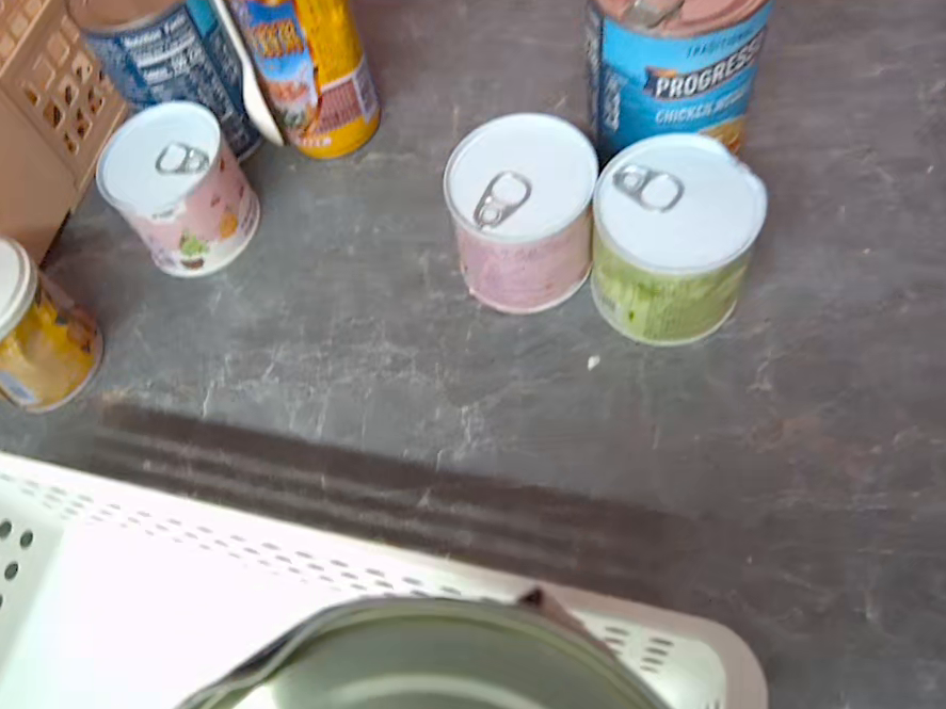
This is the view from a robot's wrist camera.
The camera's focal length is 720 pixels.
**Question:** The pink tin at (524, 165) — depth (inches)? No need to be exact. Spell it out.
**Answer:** fourteen inches

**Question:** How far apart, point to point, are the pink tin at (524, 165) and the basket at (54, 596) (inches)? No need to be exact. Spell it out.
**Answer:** twelve inches

